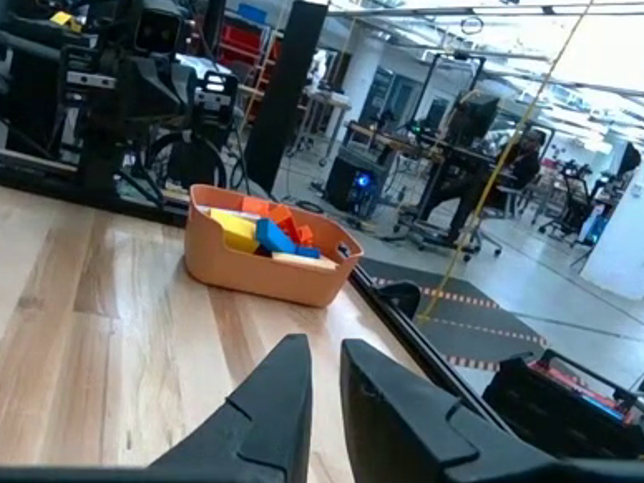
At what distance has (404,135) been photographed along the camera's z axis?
17.216 feet

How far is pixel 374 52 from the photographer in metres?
5.37

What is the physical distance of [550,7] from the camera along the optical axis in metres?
5.07

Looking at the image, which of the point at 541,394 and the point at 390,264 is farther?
the point at 390,264

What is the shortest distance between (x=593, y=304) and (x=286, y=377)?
5.51m

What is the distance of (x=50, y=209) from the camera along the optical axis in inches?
24.87

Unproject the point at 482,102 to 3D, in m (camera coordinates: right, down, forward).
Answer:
(1.323, -1.160, 4.697)

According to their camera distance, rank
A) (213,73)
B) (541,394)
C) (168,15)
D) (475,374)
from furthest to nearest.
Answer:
(475,374) > (541,394) > (213,73) > (168,15)

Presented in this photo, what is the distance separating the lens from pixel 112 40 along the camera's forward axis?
0.56m

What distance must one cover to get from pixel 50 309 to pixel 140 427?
0.504 feet

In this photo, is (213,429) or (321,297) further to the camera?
(321,297)

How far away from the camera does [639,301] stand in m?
5.19

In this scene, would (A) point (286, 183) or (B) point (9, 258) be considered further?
(A) point (286, 183)

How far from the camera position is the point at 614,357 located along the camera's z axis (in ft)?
12.72

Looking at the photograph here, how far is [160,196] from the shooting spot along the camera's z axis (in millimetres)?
758

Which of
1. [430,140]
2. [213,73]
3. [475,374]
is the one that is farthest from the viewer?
[430,140]

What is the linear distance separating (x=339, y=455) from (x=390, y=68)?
17.660 feet

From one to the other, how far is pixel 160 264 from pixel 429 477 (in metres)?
0.56

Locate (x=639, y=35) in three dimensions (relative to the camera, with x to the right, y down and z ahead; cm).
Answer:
(267.7, -173.8, 487.6)

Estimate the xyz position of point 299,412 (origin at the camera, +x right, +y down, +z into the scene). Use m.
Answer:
(-0.003, 0.023, 0.072)

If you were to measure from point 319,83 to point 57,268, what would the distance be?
5042 mm

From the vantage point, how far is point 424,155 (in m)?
4.99

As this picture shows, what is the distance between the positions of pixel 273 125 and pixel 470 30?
7.912ft
